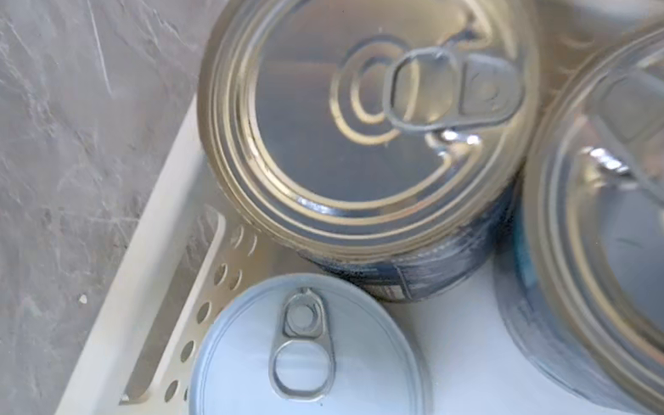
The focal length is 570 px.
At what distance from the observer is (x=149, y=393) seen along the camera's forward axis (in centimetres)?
20.0

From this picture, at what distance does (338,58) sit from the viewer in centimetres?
15.0

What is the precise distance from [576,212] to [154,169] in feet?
0.67

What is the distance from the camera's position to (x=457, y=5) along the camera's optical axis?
0.475ft

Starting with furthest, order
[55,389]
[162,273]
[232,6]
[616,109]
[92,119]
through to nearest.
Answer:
[92,119]
[55,389]
[162,273]
[232,6]
[616,109]

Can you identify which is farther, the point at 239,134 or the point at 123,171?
the point at 123,171

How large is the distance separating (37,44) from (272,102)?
8.98 inches

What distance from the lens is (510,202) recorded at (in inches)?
5.77

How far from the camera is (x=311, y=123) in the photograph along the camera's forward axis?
0.483 feet

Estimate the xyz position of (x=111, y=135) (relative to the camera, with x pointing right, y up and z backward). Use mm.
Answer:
(-116, 35, -286)

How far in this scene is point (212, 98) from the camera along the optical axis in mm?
154

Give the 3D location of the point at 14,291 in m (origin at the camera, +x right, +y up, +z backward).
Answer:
(-0.165, -0.041, -0.277)

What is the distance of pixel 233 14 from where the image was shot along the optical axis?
158 mm

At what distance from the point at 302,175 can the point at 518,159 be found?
5.0cm

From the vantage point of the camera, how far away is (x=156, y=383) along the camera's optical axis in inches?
7.97

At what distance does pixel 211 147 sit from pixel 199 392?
8.0 cm

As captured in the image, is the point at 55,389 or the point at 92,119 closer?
the point at 55,389

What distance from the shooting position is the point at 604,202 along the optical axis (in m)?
0.13

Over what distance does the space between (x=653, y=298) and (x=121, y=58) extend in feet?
0.86

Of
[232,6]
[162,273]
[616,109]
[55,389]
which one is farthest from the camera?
[55,389]

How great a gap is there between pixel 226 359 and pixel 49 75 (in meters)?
0.20

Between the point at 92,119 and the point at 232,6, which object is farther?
the point at 92,119

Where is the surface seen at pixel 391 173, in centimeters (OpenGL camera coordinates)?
(1.3, 0.8, -14.1)
